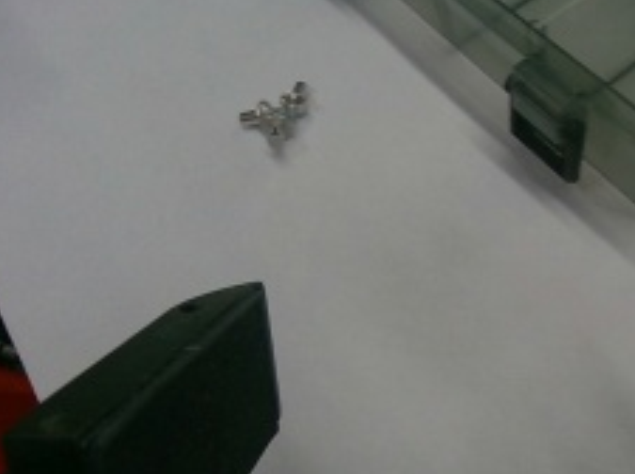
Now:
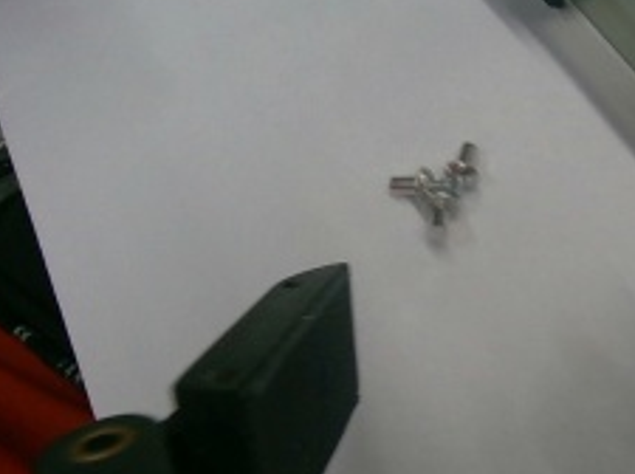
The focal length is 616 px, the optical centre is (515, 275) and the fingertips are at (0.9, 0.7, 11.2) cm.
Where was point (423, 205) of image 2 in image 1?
[266, 129]
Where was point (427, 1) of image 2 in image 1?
out of view
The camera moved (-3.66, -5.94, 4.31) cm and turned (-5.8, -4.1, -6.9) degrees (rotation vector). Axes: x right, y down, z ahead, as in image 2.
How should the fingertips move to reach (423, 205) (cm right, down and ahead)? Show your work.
Match in image 1: (266, 129)
Lens distortion: small
With the camera's turn undone = (266, 129) rotated by (5.8, 4.1, 6.9) degrees = (332, 39)
Parallax in y = 39 - 205 = -166 px
Pixels from centre = 39 - 275 = -236 px
Depth = (focal length * move down - pixels from centre * move ahead) / parallax = (616 * (-5.94) - (-236) * 4.31) / (-166) = (-3659.04 - (-1017.16)) / (-166) = -2641.88 / (-166) = 15.9 cm
Right of the camera = (x - centre x) * depth / focal length = (423 - 515) * 15.9 / 616 = -2.4 cm
Down from the camera = (y - centre y) * depth / focal length = (205 - 275) * 15.9 / 616 = -1.8 cm
Offset = (right, down, depth) - fingertips = (-2.4, -1.8, 15.9) - (0.9, 0.7, 11.2) = (-3.3, -2.5, 4.7) cm
Is that point where the fingertips would close? no
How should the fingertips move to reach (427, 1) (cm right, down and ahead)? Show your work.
Match in image 1: out of view, so can't triangulate
Depth by eye: about 18.5 cm
Right of the camera = (x - centre x) * depth / focal length = (427 - 515) * 18.5 / 616 = -2.6 cm
Down from the camera = (y - centre y) * depth / focal length = (1 - 275) * 18.5 / 616 = -8.2 cm
Offset = (right, down, depth) - fingertips = (-2.6, -8.2, 18.5) - (0.9, 0.7, 11.2) = (-3.5, -8.9, 7.3) cm
Is that point where the fingertips would close? no
